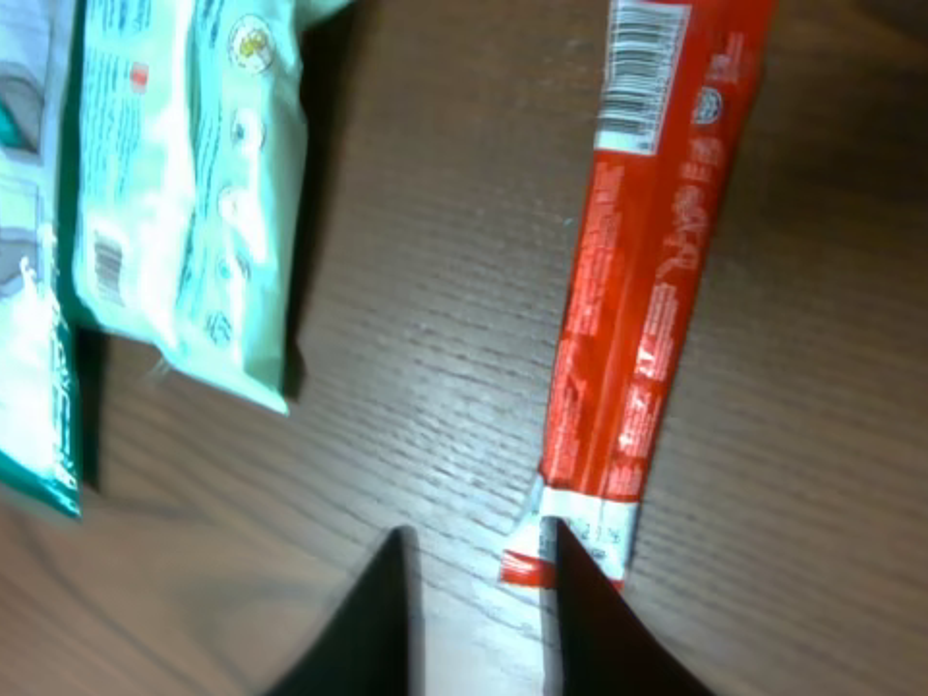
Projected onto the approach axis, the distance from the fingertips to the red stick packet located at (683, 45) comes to 3 inches.
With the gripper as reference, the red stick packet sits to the right.
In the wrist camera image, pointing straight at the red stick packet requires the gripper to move up.
